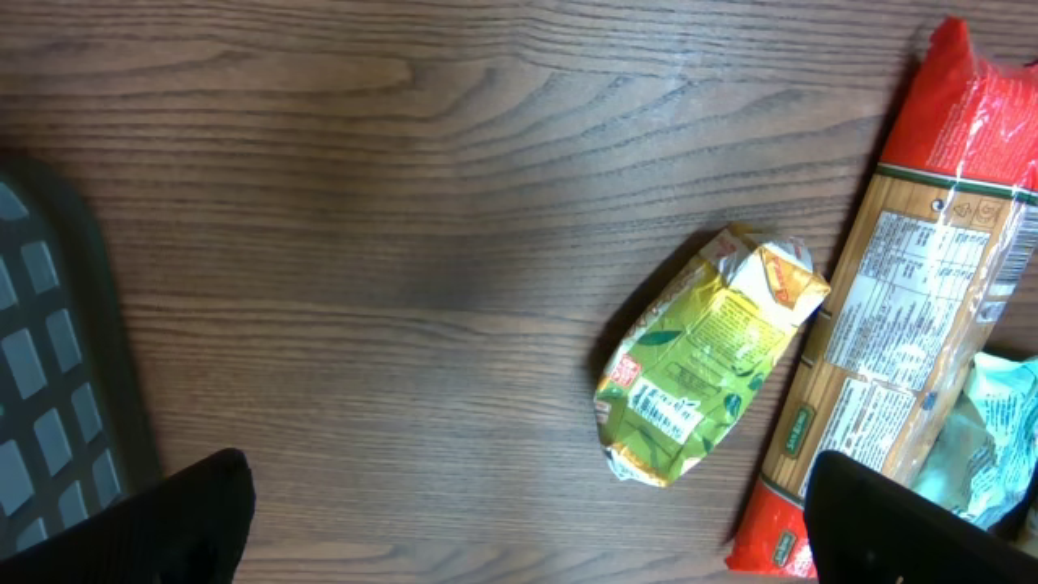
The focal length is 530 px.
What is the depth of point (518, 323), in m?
0.290
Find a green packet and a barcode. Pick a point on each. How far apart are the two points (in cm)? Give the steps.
Green packet: at (704, 343), depth ~ 24.4 cm
Barcode: at (672, 414), depth ~ 26.2 cm
Difference in the image plane ~ 3.9 cm
Depth difference = 26.2 - 24.4 = 1.8 cm
Total distance = sqrt(difference in the image plane**2 + depth difference**2) = sqrt(3.9**2 + 1.8**2) = 4.3 cm
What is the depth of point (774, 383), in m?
0.303
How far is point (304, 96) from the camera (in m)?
0.251
